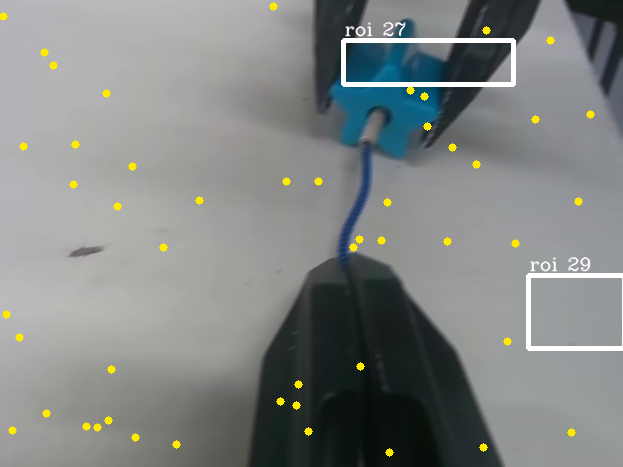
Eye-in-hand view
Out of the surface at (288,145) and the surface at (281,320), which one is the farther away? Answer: surface at (288,145)
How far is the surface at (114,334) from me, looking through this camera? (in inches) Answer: 3.5
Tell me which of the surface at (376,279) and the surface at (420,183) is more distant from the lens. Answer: surface at (420,183)
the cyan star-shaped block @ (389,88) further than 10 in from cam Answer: No.
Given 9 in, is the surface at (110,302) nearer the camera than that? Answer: Yes.
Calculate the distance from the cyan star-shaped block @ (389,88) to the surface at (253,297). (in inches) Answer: 2.7
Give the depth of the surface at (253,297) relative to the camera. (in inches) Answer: 3.7
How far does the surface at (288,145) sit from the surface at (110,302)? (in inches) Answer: 2.7
